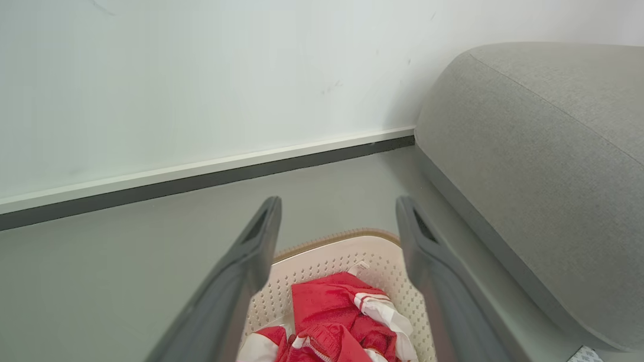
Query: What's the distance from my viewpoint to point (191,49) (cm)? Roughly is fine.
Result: 45 centimeters
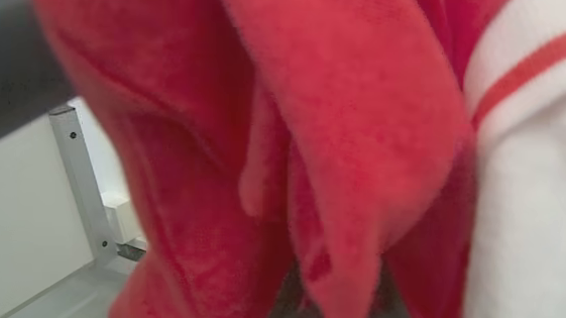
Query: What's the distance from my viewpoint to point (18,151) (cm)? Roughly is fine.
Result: 82 centimeters
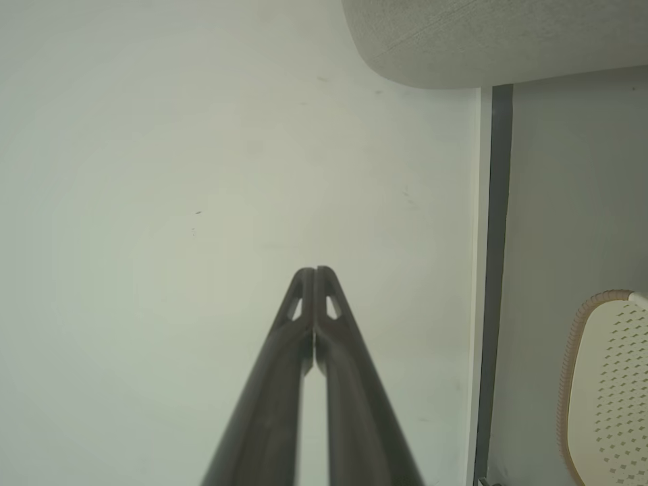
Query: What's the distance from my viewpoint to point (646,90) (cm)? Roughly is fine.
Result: 37 centimeters
